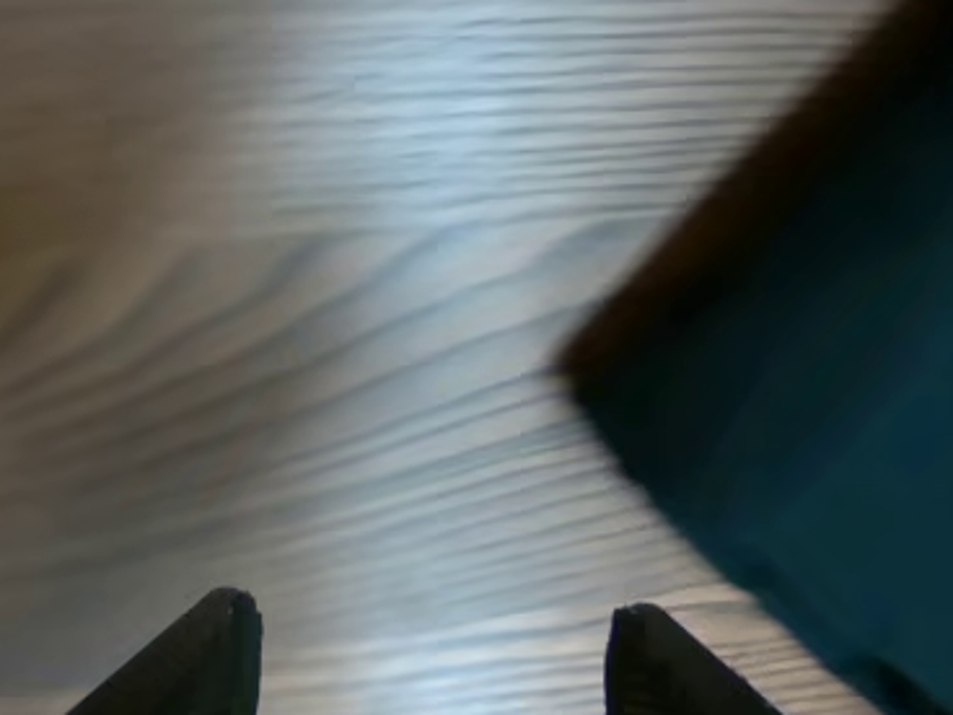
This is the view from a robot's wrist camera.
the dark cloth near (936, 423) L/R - Right.
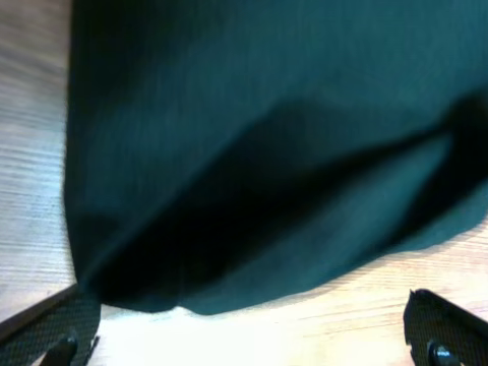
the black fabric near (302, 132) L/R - Right.
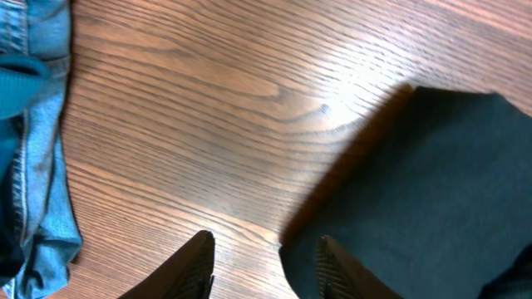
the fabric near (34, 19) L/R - Left.
